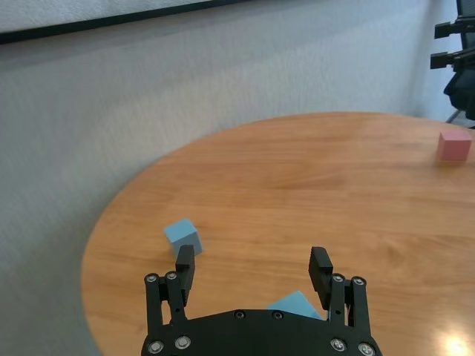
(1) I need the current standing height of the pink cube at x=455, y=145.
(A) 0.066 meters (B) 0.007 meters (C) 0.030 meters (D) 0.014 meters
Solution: (C) 0.030 meters
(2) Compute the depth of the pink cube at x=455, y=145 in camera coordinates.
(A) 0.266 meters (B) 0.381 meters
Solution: (B) 0.381 meters
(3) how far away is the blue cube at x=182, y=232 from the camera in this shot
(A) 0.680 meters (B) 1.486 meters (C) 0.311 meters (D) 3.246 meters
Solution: (C) 0.311 meters
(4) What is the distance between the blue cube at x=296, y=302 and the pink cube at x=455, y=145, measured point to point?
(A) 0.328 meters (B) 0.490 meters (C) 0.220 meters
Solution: (A) 0.328 meters
